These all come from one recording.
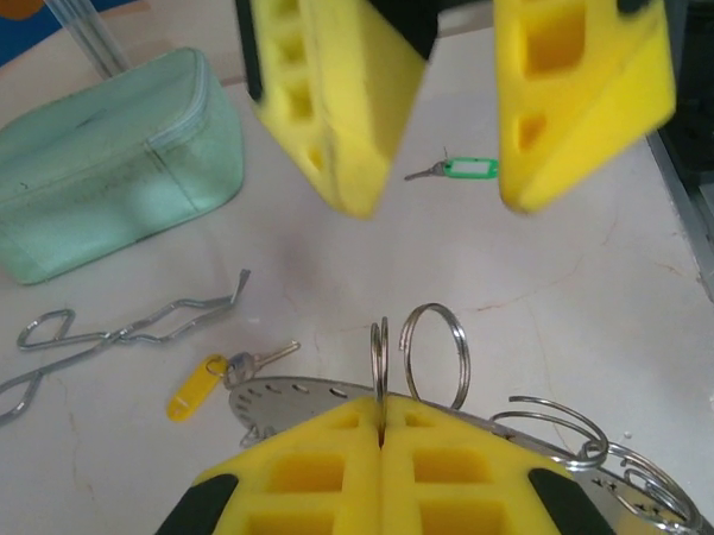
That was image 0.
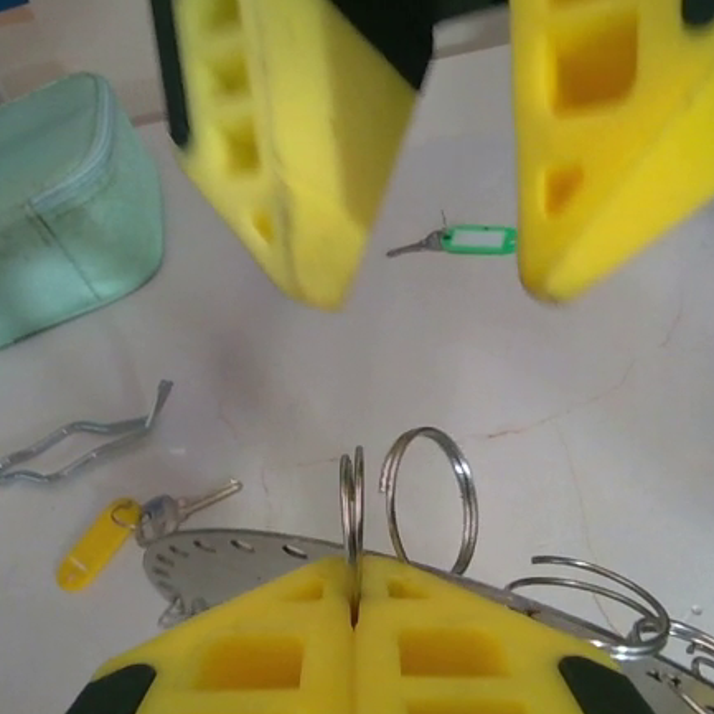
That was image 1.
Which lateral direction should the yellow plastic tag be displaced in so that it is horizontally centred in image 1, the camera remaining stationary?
Right

